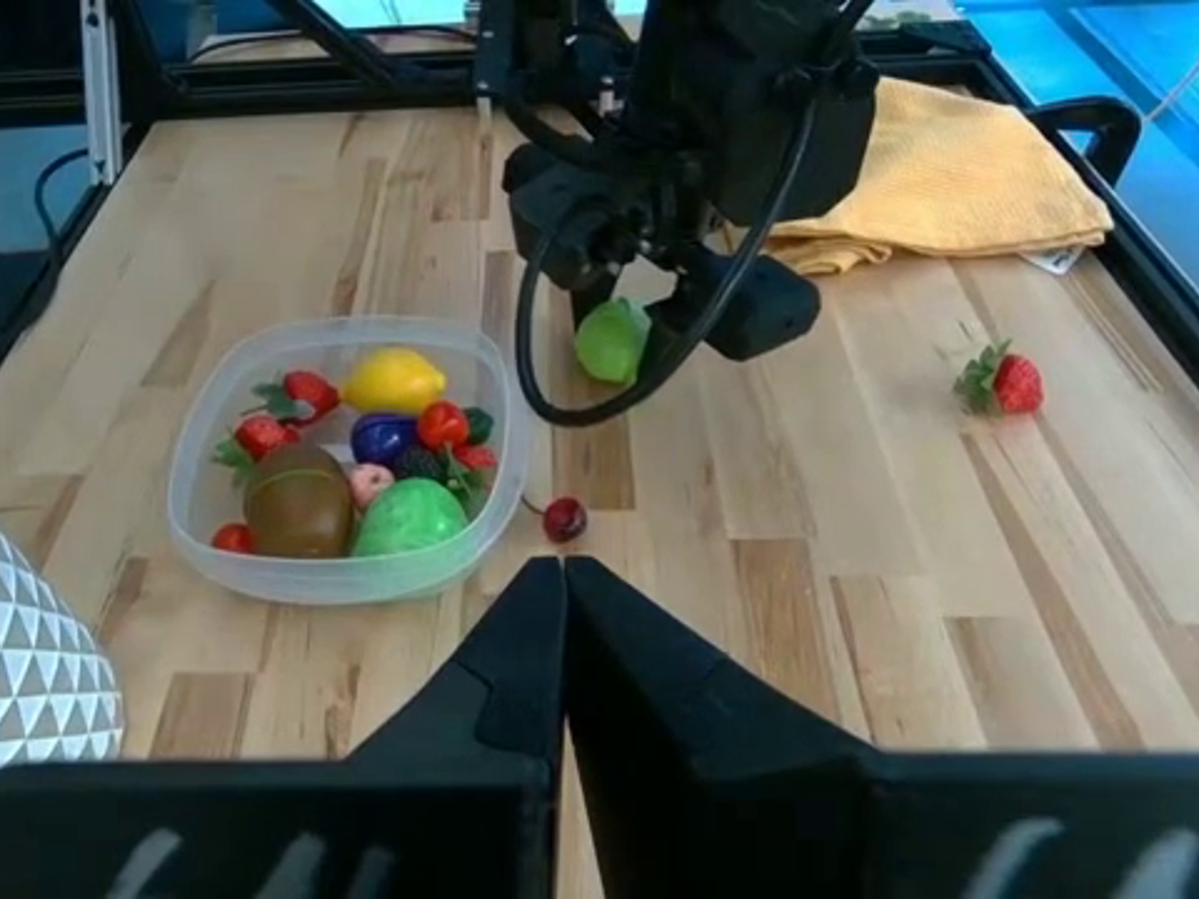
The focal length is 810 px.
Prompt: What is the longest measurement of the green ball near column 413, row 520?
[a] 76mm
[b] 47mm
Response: [b] 47mm

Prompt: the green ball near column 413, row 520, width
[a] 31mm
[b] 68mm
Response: [a] 31mm

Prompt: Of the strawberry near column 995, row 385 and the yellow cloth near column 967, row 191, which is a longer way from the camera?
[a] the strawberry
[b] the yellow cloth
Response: [b] the yellow cloth

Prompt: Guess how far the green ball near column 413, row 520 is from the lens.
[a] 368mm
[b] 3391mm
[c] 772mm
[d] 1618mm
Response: [a] 368mm

